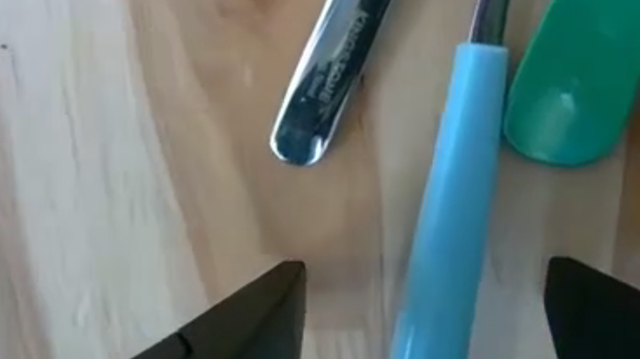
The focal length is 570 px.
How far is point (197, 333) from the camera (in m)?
0.07
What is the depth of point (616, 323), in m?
0.08
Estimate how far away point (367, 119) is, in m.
0.10
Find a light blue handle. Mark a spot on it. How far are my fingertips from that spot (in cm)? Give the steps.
Where the fingertips would meet: pixel (428, 282), depth ~ 11.0 cm
Light blue handle: pixel (450, 236), depth ~ 9.7 cm
Forward = object depth - fingertip depth = 9.7 - 11.0 = -1.3 cm
Right of the fingertips ~ 0.3 cm
Down from the fingertips ~ -1.0 cm
Total distance = sqrt(forward**2 + right**2 + down**2) = sqrt((-1.3)**2 + 0.3**2 + (-1.0)**2) = 1.7 cm
